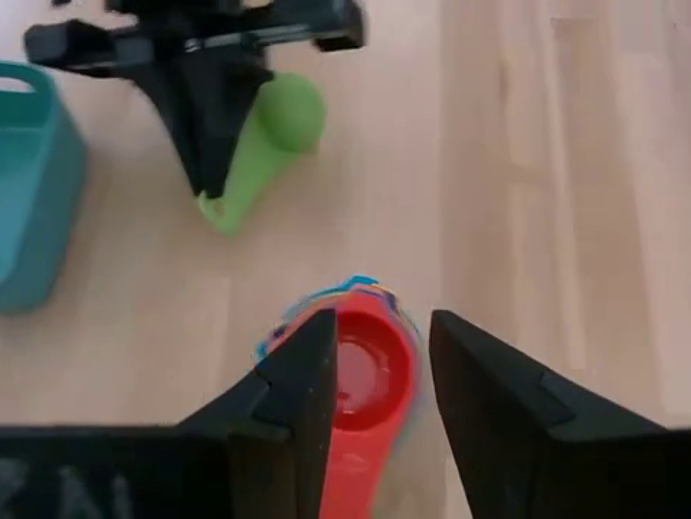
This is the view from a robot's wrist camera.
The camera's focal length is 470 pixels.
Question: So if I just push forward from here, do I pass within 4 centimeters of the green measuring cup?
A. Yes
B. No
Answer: B

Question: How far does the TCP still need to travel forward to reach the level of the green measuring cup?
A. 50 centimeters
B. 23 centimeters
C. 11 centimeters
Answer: B

